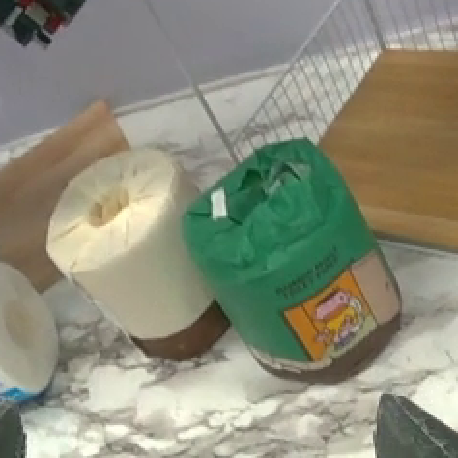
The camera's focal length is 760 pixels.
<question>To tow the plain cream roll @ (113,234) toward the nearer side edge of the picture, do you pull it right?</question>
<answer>no</answer>
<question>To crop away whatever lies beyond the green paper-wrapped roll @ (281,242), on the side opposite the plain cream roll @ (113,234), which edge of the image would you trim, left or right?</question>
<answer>right</answer>
